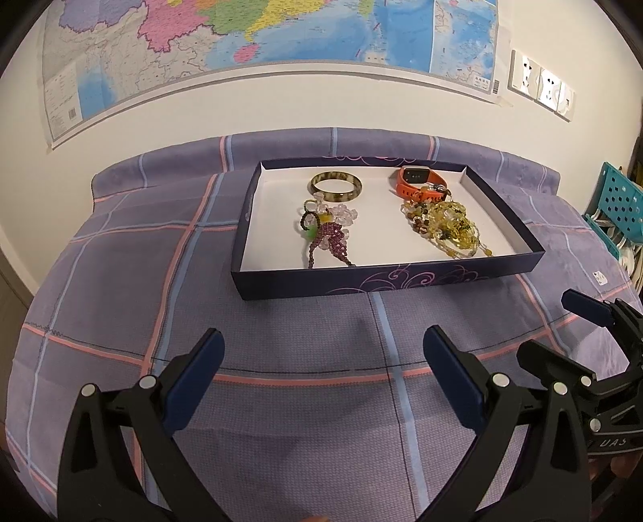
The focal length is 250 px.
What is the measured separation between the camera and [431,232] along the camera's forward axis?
22.7 cm

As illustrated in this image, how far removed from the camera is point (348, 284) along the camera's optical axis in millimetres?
176

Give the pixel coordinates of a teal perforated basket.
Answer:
(619, 201)

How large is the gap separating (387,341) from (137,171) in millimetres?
457

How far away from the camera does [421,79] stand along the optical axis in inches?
11.39

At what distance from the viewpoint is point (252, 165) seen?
35.3 centimetres

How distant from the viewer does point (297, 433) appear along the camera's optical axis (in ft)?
0.37

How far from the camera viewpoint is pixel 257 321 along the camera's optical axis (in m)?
0.17

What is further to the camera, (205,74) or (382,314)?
(205,74)

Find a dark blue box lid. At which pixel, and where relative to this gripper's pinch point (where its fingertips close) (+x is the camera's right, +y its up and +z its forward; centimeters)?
[362, 283], offset (2.9, 1.7, 4.7)

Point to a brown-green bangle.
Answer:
[336, 186]

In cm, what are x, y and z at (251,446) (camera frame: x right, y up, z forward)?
(-4.0, -10.6, 10.6)

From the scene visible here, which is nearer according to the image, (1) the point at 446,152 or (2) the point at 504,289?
(2) the point at 504,289

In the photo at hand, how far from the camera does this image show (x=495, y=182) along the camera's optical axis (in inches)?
13.16

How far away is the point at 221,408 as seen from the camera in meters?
0.12

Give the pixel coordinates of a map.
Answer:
(241, 48)

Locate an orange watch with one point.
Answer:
(420, 184)

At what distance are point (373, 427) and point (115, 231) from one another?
13.26 inches

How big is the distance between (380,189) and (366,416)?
0.821 feet

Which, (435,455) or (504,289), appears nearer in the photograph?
(435,455)

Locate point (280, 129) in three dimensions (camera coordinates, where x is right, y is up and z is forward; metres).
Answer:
(-0.066, 0.201, 0.341)

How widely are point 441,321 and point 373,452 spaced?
107mm

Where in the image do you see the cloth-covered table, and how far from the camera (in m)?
(121,281), 0.179 m
